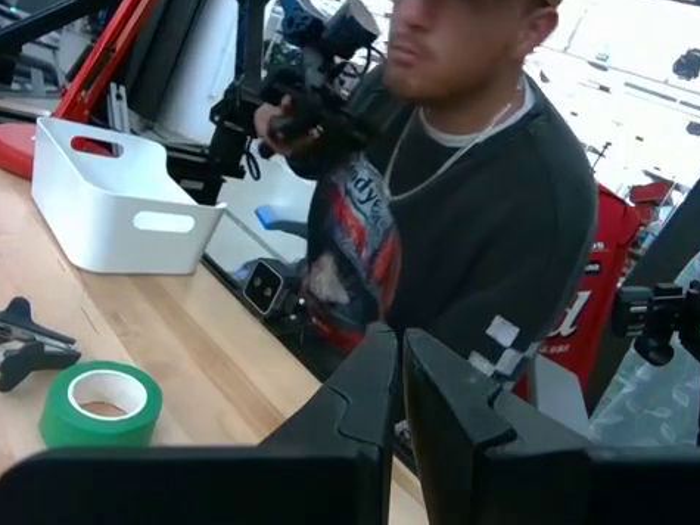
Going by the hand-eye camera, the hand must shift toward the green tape down.
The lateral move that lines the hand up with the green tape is 0.171 metres to the left.
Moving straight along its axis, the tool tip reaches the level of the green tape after 0.154 metres.
